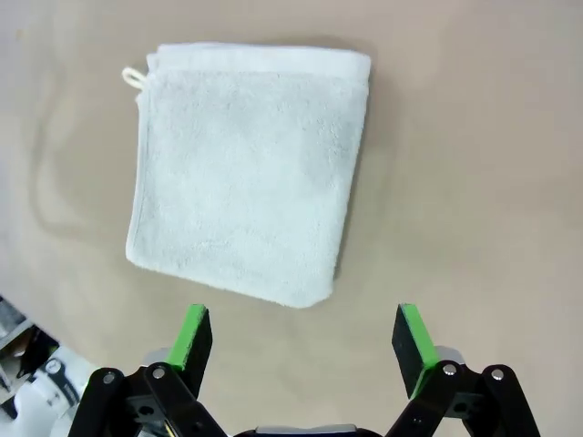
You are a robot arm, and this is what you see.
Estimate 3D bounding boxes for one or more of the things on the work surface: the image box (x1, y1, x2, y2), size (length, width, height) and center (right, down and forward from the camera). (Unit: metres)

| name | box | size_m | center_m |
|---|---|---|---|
| white folded towel | [122, 43, 371, 308] | [0.200, 0.192, 0.028] | [-0.056, -0.036, 0.245] |

